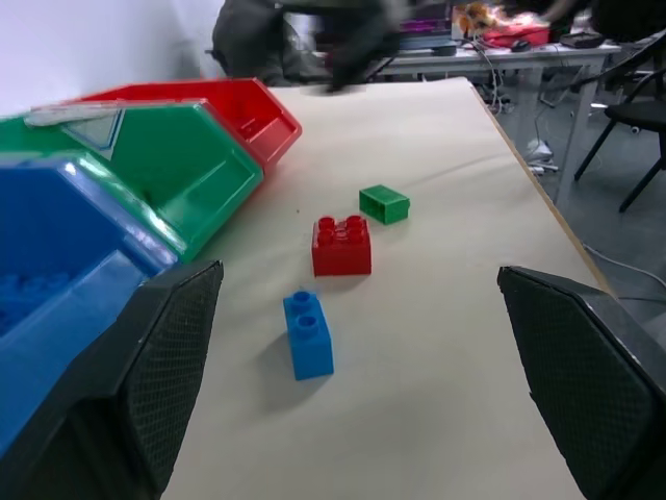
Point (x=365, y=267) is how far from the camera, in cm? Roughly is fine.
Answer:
24 cm
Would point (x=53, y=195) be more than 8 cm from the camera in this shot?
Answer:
Yep
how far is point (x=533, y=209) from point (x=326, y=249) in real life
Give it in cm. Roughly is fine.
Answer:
16 cm
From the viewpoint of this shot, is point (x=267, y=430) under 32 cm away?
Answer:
Yep
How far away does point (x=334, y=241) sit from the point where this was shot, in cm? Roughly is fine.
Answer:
24 cm
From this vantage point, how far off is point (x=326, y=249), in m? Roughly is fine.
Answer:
0.23 m
